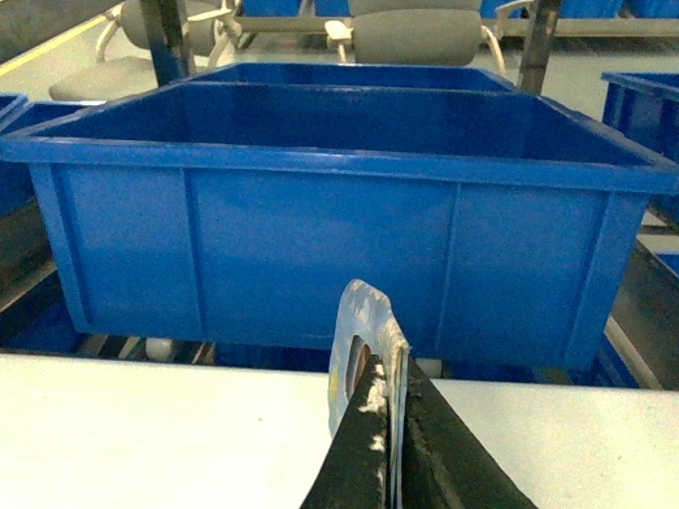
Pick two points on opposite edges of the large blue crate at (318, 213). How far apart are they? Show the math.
Real size ≈ 43.2 cm
Edges: (38, 193), (633, 237)
Size in pixels = √((633 − 38)² + (237 − 193)²) = 597 px
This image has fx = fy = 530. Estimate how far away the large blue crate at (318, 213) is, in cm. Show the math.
Depth = focal length × real size ÷ size in pixels = 530 × 43.2 ÷ 597 = 38.4 cm
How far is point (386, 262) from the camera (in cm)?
38.4
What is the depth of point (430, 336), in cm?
40.9
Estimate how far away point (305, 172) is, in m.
0.35
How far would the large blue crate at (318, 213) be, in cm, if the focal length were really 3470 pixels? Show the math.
Depth = focal length × real size ÷ size in pixels = 3470 × 43.2 ÷ 597 = 251.1 cm
